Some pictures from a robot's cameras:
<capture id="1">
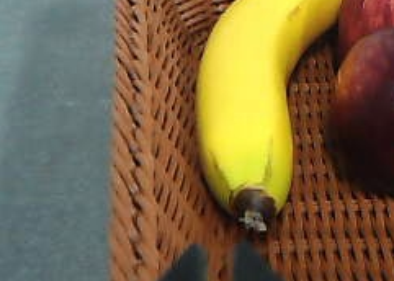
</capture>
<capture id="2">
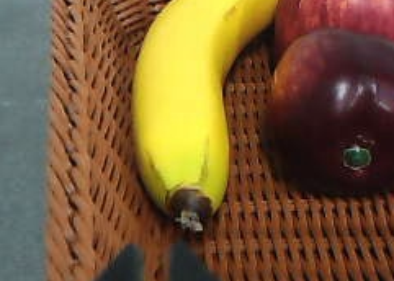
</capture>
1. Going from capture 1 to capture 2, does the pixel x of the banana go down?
yes
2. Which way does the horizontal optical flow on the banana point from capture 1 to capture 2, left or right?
left
